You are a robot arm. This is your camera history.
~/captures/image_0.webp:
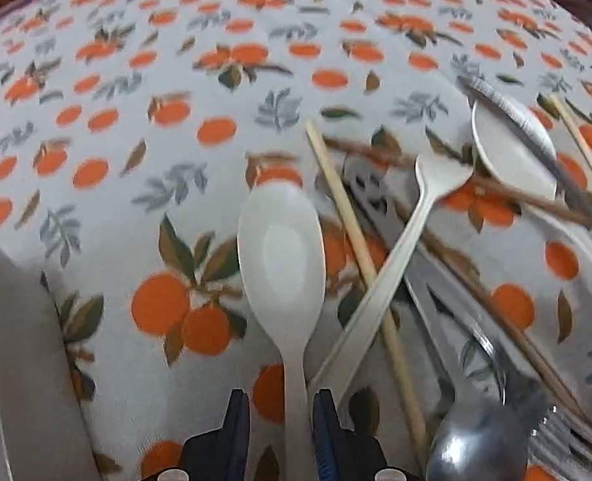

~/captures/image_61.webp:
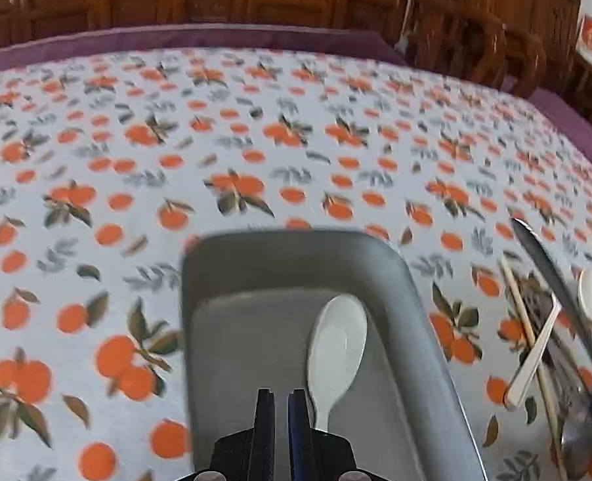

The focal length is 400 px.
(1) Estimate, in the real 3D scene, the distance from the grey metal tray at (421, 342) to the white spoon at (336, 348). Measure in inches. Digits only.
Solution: 2
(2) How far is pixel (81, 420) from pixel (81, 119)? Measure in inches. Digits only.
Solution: 13
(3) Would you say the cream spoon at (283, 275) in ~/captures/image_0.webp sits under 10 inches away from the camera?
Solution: Yes.
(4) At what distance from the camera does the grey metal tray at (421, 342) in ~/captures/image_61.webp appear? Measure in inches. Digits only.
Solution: 8
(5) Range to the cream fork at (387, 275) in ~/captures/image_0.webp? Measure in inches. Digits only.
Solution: 6
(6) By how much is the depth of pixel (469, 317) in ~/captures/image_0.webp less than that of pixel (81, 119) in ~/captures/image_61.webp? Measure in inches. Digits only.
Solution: 9
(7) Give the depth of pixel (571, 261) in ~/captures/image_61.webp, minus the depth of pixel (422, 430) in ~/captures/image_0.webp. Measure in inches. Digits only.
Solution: 9
